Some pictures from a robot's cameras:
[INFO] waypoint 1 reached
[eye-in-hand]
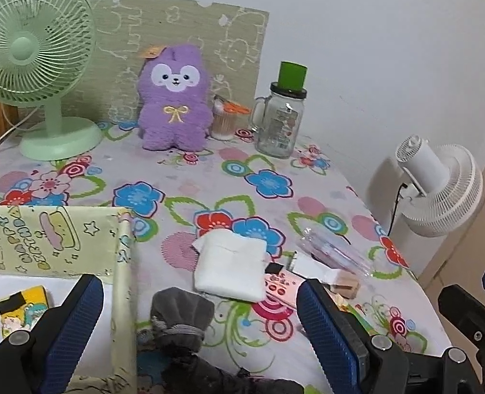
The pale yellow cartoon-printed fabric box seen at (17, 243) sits 210 mm from the camera.
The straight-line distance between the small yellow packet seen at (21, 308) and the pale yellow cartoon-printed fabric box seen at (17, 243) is 61 mm.
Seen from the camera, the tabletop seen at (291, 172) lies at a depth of 551 mm.
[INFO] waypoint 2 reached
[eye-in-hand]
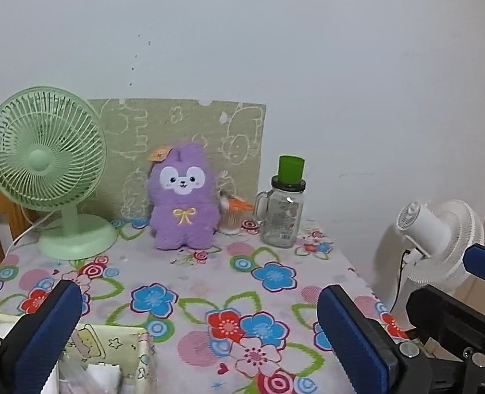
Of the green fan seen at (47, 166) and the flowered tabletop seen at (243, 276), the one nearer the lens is the green fan.
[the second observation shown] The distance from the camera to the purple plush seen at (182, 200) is 563 mm.
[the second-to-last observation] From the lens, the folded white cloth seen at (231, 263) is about 304 mm away.
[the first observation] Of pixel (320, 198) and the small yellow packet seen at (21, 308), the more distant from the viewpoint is pixel (320, 198).
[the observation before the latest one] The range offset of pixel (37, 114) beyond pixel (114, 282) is 365 mm.
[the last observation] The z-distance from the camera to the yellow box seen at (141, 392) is 188 mm.
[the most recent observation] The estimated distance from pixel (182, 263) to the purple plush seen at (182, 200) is 121 mm.
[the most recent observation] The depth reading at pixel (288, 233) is 607 mm.
